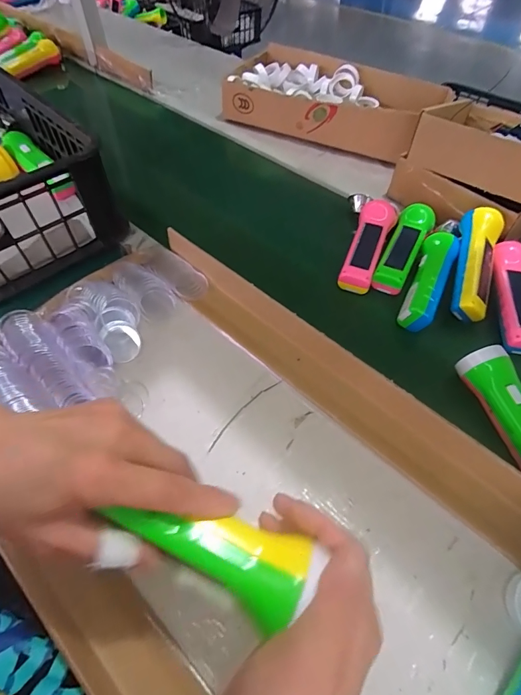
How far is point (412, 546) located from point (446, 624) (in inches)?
2.23

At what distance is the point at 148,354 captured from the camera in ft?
1.467

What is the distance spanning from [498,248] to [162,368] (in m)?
0.466

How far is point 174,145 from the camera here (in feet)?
2.605

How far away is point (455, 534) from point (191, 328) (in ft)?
1.133

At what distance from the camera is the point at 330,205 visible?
0.640 m

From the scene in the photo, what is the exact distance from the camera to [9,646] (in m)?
0.299

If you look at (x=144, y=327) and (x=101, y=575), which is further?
(x=144, y=327)

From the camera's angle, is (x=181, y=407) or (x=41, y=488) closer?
(x=41, y=488)

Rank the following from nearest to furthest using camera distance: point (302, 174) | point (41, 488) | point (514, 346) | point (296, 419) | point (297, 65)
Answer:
point (41, 488), point (296, 419), point (514, 346), point (302, 174), point (297, 65)

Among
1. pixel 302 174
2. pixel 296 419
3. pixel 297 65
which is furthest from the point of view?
pixel 297 65

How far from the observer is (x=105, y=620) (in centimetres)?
30.3

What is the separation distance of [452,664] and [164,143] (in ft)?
2.996

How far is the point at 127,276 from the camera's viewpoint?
1.606ft

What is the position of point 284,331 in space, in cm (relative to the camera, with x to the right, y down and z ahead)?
(2.8, -1.9, 44.5)

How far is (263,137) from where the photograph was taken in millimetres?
746

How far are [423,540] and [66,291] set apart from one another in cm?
46.6

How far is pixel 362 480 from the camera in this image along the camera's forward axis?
36.4 centimetres

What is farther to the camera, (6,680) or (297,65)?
(297,65)

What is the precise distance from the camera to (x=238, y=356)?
44.9cm

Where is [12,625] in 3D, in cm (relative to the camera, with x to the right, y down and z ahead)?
(-20.2, 22.5, 31.5)

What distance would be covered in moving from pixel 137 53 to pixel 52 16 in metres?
0.505

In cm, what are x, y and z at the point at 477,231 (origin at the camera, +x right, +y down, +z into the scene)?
(28.4, -15.2, 49.1)
